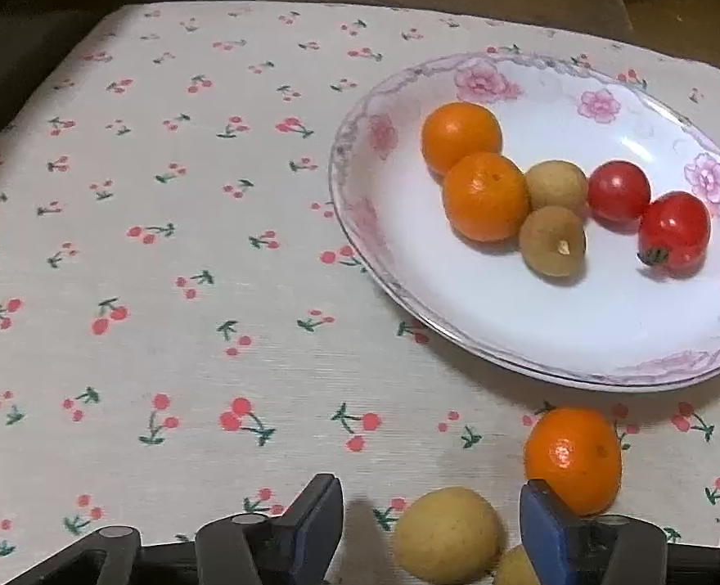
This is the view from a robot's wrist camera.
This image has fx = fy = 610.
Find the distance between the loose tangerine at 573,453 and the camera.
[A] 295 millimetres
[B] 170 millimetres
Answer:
[B]
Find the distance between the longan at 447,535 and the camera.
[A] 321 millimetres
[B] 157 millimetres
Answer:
[B]
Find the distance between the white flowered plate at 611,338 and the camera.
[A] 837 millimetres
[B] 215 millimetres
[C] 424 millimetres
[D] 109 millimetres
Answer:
[B]
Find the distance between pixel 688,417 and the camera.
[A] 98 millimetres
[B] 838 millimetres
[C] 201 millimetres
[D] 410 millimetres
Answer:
[C]
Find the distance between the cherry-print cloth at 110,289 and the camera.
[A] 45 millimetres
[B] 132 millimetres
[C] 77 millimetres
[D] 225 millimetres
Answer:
[D]
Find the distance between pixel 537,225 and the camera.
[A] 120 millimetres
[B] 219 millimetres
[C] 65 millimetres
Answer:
[B]
